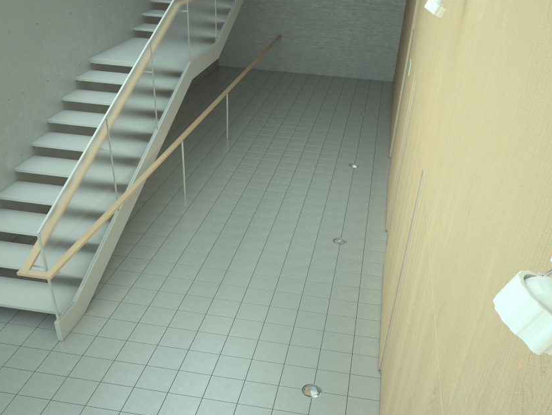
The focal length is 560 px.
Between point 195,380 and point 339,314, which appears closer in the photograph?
point 195,380

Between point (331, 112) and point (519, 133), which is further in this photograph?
point (331, 112)

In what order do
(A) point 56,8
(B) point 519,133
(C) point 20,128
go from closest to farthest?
(B) point 519,133
(C) point 20,128
(A) point 56,8

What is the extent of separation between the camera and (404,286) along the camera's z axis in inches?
178

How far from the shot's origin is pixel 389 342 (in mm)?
4958

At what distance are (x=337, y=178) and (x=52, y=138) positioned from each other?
4.40m

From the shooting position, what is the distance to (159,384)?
4.97 m

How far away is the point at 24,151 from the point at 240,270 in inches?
125

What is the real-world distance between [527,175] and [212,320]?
4.75m

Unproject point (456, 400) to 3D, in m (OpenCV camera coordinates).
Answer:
(0.62, 0.64, 1.84)

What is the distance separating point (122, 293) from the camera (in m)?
6.34

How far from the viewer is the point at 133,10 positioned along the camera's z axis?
35.6 ft

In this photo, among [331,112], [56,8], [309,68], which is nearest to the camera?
[56,8]

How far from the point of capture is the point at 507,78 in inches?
81.1

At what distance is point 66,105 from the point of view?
8.64 metres

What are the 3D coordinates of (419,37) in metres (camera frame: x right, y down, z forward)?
(1.70, -1.93, 7.47)

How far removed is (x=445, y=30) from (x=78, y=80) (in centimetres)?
601

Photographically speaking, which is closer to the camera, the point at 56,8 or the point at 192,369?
the point at 192,369

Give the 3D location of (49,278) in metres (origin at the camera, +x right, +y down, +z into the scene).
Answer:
(-2.00, 0.62, 4.98)

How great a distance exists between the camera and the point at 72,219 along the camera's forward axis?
5.66 meters

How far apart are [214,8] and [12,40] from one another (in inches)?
148

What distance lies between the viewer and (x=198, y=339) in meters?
5.62

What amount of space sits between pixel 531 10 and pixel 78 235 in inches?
190
